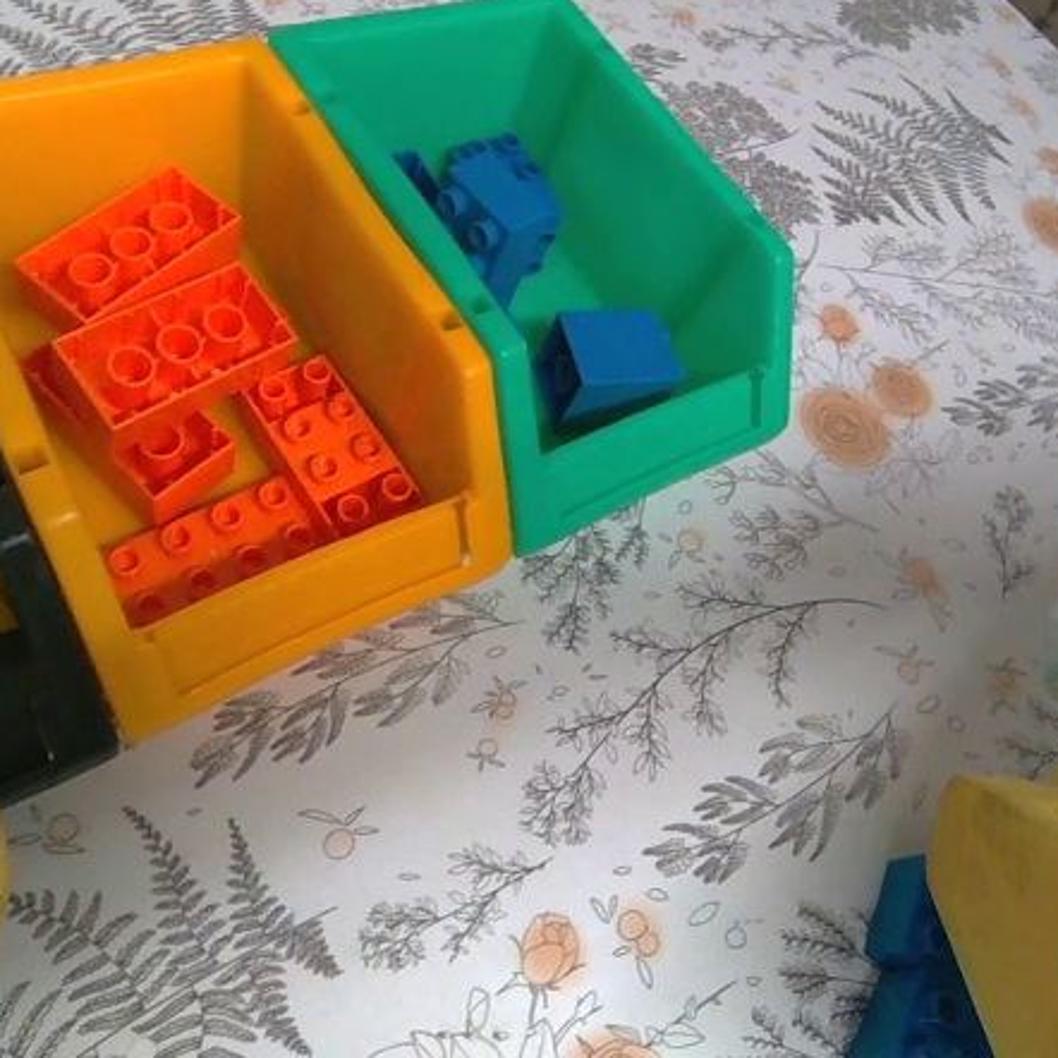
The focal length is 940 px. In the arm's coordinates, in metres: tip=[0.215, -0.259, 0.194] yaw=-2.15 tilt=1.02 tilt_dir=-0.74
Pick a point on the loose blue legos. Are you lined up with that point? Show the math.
Loose blue legos: pixel (908, 975)
Going straight down, the gripper lands at: (296, 965)
Gap right in the picture ≈ 0.172 m
Gap up in the picture ≈ -0.002 m
Picture right, in the arm's axes = (cos(yaw), sin(yaw)) = (cos(-2.15), sin(-2.15)) = (-0.547, -0.837)
Picture up, in the arm's axes = (-sin(yaw), cos(yaw)) = (0.837, -0.547)
Move = gap right · picture right + gap up · picture up = 0.172 · (-0.547, -0.837) + (-0.002) · (0.837, -0.547) = (-0.096, -0.143) m
Target = tip + move = (0.215, -0.259) + (-0.096, -0.143) = (0.119, -0.402) m
Distance to move = √((-0.096)² + (-0.143)²) = 0.172 m
Lined up (within 0.02 m)? 0.172 ≥ 0.02, so no
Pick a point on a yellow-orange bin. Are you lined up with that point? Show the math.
Yellow-orange bin: pixel (324, 592)
Going straight down, the gripper lands at: (296, 965)
Gap right in the picture ≈ -0.003 m
Gap up in the picture ≈ 0.087 m
Picture right, in the arm's axes = (cos(yaw), sin(yaw)) = (cos(-2.15), sin(-2.15)) = (-0.547, -0.837)
Picture up, in the arm's axes = (-sin(yaw), cos(yaw)) = (0.837, -0.547)
Move = gap right · picture right + gap up · picture up = -0.003 · (-0.547, -0.837) + 0.087 · (0.837, -0.547) = (0.074, -0.045) m
Target = tip + move = (0.215, -0.259) + (0.074, -0.045) = (0.289, -0.304) m
Distance to move = √(0.074² + (-0.045)²) = 0.087 m
Lined up (within 0.02 m)? 0.087 ≥ 0.02, so no
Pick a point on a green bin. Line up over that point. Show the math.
Green bin: pixel (692, 424)
Going straight down, the gripper lands at: (296, 965)
Gap right in the picture ≈ 0.114 m
Gap up in the picture ≈ 0.158 m
Picture right, in the arm's axes = (cos(yaw), sin(yaw)) = (cos(-2.15), sin(-2.15)) = (-0.547, -0.837)
Picture up, in the arm's axes = (-sin(yaw), cos(yaw)) = (0.837, -0.547)
Move = gap right · picture right + gap up · picture up = 0.114 · (-0.547, -0.837) + 0.158 · (0.837, -0.547) = (0.070, -0.182) m
Target = tip + move = (0.215, -0.259) + (0.070, -0.182) = (0.285, -0.441) m
Distance to move = √(0.070² + (-0.182)²) = 0.195 m
Lined up before the move (within 0.02 m)? 0.195 ≥ 0.02, so no
